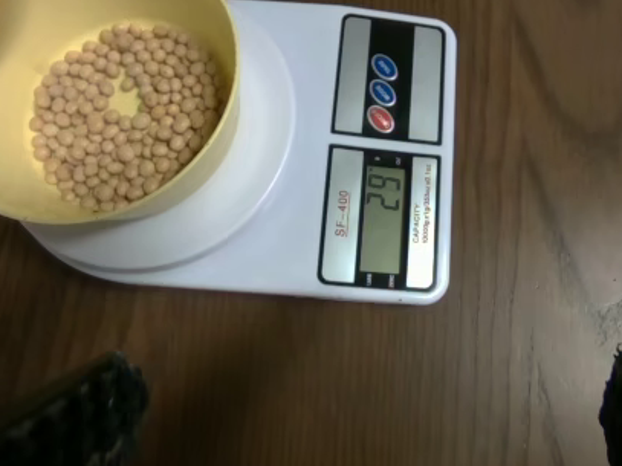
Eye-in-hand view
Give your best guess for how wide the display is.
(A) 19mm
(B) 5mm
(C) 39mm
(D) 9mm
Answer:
A
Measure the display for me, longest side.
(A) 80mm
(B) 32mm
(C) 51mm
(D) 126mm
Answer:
C
